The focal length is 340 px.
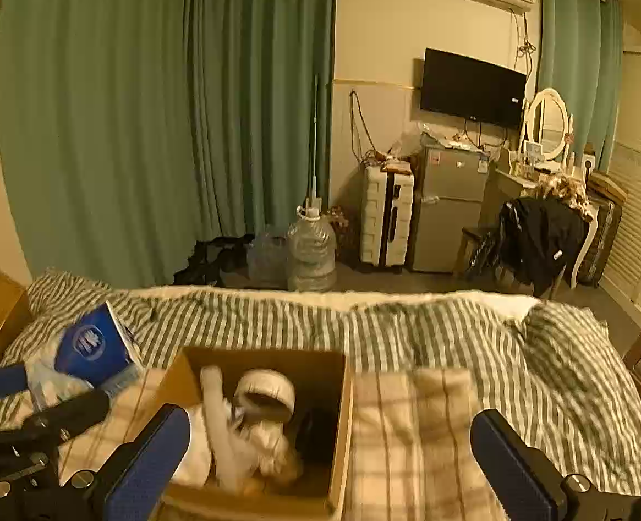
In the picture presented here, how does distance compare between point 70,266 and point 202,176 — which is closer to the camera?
point 70,266

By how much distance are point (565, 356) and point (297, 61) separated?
2021 mm

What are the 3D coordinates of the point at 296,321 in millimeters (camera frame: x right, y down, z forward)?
(-43, 106, 592)

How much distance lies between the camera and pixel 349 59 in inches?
71.76

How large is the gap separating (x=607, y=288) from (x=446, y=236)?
1429mm

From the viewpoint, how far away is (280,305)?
61.0cm

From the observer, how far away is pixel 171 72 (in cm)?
162.4

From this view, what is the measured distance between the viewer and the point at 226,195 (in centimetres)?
220.0

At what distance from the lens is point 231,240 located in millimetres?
2285

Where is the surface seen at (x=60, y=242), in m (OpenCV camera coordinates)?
(-0.968, -0.105, 0.995)

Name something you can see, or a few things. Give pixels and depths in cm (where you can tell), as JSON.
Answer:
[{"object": "bed stand water jugs", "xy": [313, 255]}, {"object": "tape roll", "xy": [266, 390], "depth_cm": 36.2}]

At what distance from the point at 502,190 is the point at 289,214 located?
4.544ft

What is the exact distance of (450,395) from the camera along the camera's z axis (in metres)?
0.369

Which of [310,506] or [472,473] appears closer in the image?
[310,506]

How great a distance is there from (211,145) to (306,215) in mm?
847

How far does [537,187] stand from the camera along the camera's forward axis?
1243 mm

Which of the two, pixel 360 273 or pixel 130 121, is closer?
pixel 130 121

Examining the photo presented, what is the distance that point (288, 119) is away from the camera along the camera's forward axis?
198.4cm
